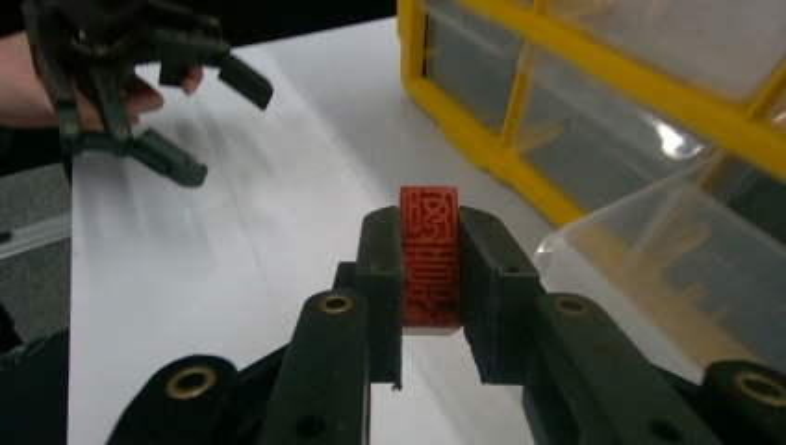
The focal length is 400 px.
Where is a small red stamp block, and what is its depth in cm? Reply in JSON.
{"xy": [429, 203], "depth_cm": 9.8}
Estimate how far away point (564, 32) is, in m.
0.212
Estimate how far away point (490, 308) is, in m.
0.075
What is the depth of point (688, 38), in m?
0.166
